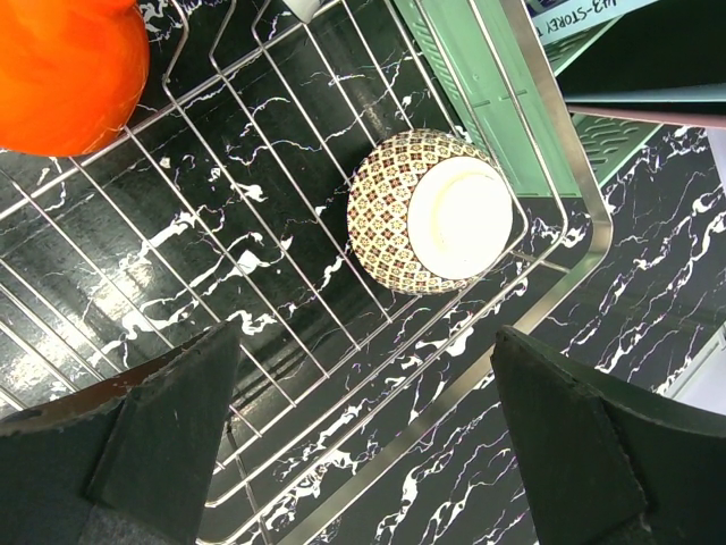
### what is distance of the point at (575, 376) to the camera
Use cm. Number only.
9.7

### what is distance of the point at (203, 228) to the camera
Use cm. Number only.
28.7

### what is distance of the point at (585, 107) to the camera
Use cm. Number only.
28.5

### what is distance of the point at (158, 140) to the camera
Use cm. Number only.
26.8

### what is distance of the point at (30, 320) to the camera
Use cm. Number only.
25.8

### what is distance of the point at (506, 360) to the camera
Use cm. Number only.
13.5

